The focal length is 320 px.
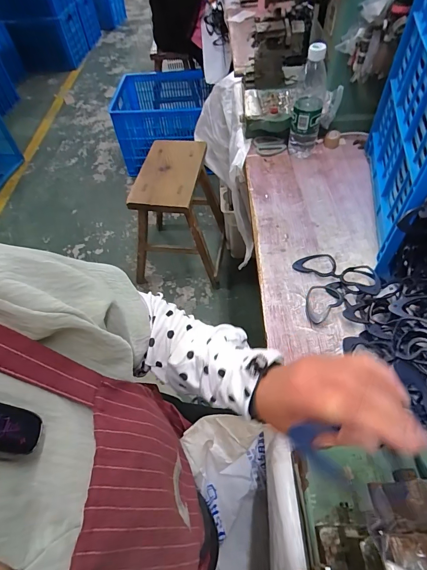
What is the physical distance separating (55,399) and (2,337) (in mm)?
54

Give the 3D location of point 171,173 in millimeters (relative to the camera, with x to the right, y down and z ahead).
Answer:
(-150, -396, 1149)

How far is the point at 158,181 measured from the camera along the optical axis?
3.800ft

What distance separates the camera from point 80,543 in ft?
0.657

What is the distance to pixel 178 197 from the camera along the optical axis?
1.118 meters

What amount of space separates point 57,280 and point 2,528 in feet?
0.495

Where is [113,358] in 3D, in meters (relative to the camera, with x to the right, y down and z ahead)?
(-0.081, 0.059, 0.263)

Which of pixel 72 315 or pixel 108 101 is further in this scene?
pixel 108 101

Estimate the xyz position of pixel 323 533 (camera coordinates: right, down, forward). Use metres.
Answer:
(0.110, 0.248, 0.326)

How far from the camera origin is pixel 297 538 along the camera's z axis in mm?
376

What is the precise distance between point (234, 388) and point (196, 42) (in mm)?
2070

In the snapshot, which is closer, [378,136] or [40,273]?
[40,273]

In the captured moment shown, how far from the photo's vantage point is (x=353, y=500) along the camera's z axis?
353 mm

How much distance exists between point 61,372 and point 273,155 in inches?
29.44

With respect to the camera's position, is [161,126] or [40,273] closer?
[40,273]

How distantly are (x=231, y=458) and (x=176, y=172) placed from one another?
37.38 inches

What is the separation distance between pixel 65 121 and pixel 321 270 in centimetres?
257.7

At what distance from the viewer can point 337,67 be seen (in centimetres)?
74.0

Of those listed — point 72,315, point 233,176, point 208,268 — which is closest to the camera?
point 72,315

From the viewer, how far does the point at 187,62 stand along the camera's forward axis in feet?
6.984

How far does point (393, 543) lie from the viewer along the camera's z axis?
0.225 metres

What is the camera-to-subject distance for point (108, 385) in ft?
0.841

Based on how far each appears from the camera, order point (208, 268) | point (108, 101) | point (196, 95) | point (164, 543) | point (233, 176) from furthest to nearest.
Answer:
point (108, 101), point (196, 95), point (208, 268), point (233, 176), point (164, 543)
